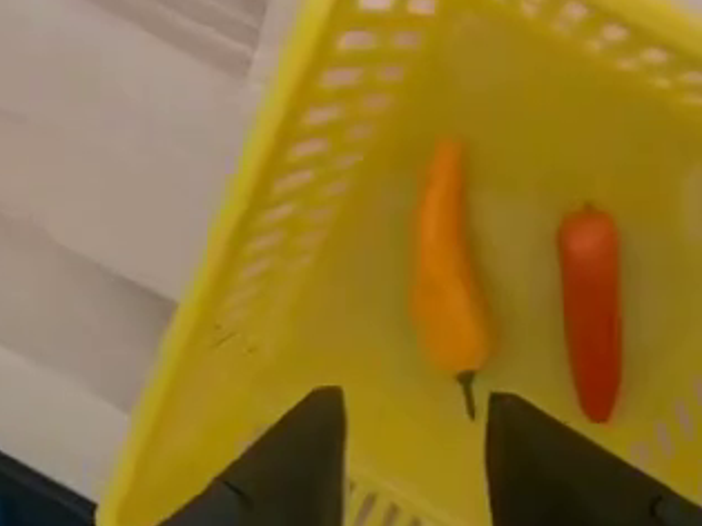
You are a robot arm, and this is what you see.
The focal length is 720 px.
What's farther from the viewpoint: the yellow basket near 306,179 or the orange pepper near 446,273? The orange pepper.
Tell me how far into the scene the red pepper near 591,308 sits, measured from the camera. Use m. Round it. 0.16 metres.
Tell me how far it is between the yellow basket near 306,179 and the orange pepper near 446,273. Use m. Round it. 0.04 metres.
